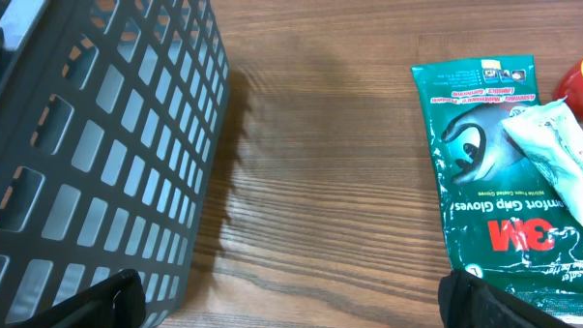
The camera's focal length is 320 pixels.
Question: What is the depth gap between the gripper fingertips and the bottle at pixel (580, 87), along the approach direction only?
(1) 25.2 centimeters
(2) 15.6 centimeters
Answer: (1)

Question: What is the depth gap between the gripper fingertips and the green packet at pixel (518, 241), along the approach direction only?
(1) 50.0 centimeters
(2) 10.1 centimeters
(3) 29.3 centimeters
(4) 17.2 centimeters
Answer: (4)

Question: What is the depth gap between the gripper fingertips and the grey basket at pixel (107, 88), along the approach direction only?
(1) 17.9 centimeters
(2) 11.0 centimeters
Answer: (2)

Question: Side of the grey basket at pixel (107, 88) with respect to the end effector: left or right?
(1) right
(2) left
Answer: (2)

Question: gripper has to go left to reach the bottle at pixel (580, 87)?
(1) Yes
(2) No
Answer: (2)

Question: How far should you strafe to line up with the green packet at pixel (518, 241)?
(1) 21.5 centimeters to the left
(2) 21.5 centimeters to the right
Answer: (2)

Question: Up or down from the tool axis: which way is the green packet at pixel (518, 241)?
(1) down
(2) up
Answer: (1)

